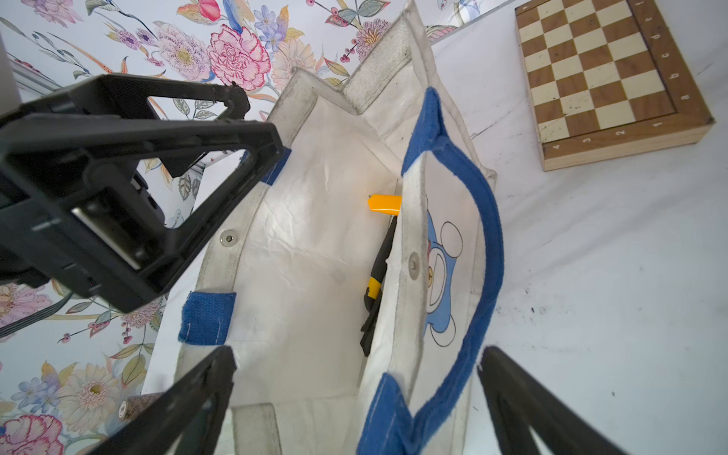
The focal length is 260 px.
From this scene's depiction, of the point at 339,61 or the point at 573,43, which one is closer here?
the point at 573,43

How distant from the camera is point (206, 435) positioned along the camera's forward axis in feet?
0.27

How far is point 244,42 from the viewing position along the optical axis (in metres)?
0.54

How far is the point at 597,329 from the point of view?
0.790 feet

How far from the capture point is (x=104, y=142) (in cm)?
7.7

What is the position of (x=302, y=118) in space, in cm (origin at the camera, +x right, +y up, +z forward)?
(-5.0, 8.7, 23.9)

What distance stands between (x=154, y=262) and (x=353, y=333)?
273 millimetres

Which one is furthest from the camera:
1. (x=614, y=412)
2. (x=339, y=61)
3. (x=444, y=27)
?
(x=339, y=61)

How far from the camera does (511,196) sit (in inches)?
12.61

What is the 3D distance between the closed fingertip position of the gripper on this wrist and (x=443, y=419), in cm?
9.6

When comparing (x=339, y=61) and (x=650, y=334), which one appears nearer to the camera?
(x=650, y=334)

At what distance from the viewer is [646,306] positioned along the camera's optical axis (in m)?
0.23

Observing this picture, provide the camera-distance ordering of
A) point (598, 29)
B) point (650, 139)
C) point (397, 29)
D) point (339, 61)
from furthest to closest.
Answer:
point (339, 61) → point (598, 29) → point (650, 139) → point (397, 29)

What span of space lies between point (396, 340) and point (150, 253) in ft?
0.39

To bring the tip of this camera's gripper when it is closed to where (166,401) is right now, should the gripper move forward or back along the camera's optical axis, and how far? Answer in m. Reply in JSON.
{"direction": "back", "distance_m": 0.028}

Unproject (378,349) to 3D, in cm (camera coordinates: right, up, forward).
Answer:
(1.5, -7.6, 15.9)

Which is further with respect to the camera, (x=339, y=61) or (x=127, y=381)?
(x=127, y=381)

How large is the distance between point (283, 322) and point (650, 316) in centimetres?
33.3

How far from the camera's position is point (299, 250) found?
11.20 inches

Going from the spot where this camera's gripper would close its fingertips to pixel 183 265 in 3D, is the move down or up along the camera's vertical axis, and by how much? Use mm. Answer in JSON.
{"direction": "up", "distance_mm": 33}

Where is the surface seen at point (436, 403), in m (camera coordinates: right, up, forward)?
(0.049, -0.104, 0.153)

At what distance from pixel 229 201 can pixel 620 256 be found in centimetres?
34.7

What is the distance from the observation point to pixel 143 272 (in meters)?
0.10

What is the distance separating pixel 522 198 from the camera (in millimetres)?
312

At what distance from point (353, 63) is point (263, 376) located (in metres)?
0.57

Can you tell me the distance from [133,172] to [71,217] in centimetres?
2.1

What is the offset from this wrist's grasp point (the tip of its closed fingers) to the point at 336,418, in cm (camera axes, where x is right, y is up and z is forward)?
(-1.5, -9.4, 10.2)
